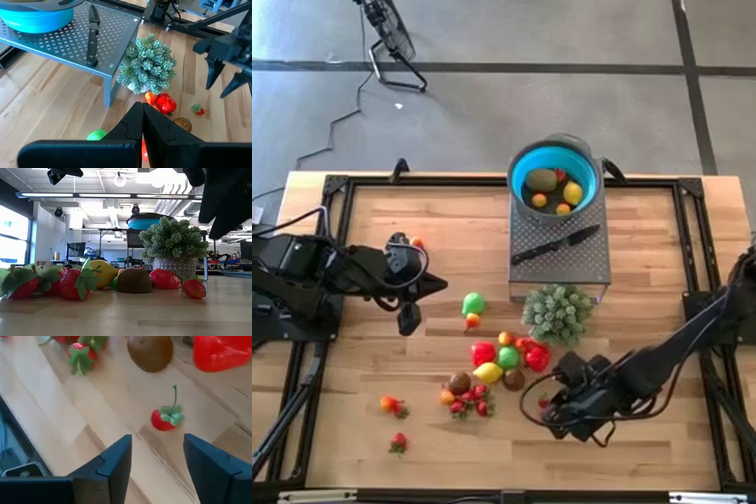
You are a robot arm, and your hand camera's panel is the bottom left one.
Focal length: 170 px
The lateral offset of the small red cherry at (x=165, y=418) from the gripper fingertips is 9 millimetres right.
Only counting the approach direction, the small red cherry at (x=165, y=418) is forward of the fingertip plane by 57 millimetres.
